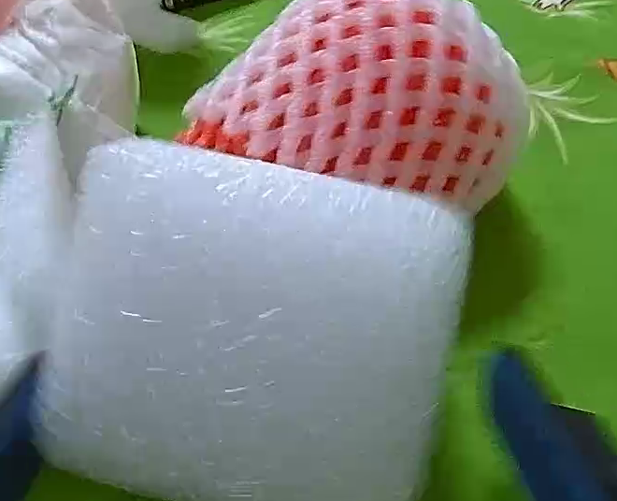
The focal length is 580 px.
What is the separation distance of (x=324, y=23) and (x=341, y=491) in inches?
4.34

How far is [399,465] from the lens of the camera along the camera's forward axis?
0.092m

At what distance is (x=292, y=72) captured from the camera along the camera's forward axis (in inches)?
5.55

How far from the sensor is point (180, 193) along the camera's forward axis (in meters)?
0.092

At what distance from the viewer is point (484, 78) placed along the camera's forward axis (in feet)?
0.453

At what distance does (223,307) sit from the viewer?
0.290 feet

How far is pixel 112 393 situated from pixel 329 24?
0.338 ft

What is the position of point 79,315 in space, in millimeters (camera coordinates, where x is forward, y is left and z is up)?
(90, 38, -11)

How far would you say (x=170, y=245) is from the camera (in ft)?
0.293

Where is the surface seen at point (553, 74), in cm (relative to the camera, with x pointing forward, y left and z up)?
(24.0, -11.4, 7.9)

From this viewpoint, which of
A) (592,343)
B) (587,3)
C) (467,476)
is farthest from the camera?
(587,3)

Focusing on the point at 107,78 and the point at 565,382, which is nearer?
the point at 565,382

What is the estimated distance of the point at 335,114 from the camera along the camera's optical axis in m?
0.140

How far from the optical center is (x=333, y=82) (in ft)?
0.456

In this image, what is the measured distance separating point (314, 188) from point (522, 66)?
0.195 m

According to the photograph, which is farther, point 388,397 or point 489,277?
point 489,277

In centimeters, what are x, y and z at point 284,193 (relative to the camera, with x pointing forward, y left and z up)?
(9.2, 0.4, 0.9)

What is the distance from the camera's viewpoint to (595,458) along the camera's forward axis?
79mm

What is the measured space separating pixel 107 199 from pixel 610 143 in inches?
7.85

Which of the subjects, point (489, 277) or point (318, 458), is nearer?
point (318, 458)

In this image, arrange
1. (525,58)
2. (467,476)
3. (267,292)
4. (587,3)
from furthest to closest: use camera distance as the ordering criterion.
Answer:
(587,3) > (525,58) > (467,476) > (267,292)

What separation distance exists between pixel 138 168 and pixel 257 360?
3.8cm

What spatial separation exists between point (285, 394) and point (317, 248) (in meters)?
0.024
